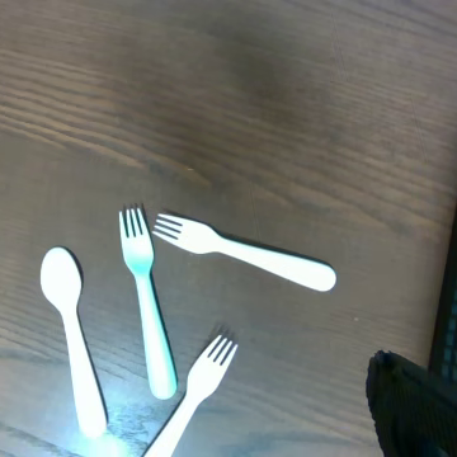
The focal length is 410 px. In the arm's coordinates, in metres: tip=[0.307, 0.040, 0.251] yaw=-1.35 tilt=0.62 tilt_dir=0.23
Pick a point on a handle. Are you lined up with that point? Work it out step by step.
Handle: pixel (163, 381)
Spot straight below the gripper: (169, 317)
Gap right in the image: about -0.005 m
Gap up in the image: about -0.053 m
Image right, in the arm's axes = (cos(yaw), sin(yaw)) = (cos(-1.35), sin(-1.35)) = (0.219, -0.976)
Image up, in the arm's axes = (-sin(yaw), cos(yaw)) = (0.976, 0.219)
Move = gap right * image right + gap up * image up = -0.005 * (0.219, -0.976) + (-0.053) * (0.976, 0.219) = (-0.053, -0.007) m
New position = tip + move = (0.307, 0.040) + (-0.053, -0.007) = (0.254, 0.033) m
Length of the move = sqrt((-0.053)^2 + (-0.007)^2) = 0.053 m
Lined up (within 0.02 m)? 0.053 >= 0.02, so no
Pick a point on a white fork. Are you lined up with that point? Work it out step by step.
White fork: pixel (188, 234)
Spot straight below the gripper: (169, 317)
Gap right in the image: about 0.016 m
Gap up in the image: about 0.070 m
Image right, in the arm's axes = (cos(yaw), sin(yaw)) = (cos(-1.35), sin(-1.35)) = (0.219, -0.976)
Image up, in the arm's axes = (-sin(yaw), cos(yaw)) = (0.976, 0.219)
Move = gap right * image right + gap up * image up = 0.016 * (0.219, -0.976) + 0.070 * (0.976, 0.219) = (0.072, 0.000) m
New position = tip + move = (0.307, 0.040) + (0.072, 0.000) = (0.379, 0.040) m
Length of the move = sqrt(0.072^2 + 0.000^2) = 0.072 m
Lined up (within 0.02 m)? 0.072 >= 0.02, so no
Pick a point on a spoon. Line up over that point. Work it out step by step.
Spoon: pixel (61, 283)
Spot straight below the gripper: (169, 317)
Gap right in the image: about -0.094 m
Gap up in the image: about 0.026 m
Image right, in the arm's axes = (cos(yaw), sin(yaw)) = (cos(-1.35), sin(-1.35)) = (0.219, -0.976)
Image up, in the arm's axes = (-sin(yaw), cos(yaw)) = (0.976, 0.219)
Move = gap right * image right + gap up * image up = -0.094 * (0.219, -0.976) + 0.026 * (0.976, 0.219) = (0.005, 0.097) m
New position = tip + move = (0.307, 0.040) + (0.005, 0.097) = (0.312, 0.137) m
Length of the move = sqrt(0.005^2 + 0.097^2) = 0.097 m
Already lined up (within 0.02 m)? 0.097 >= 0.02, so no
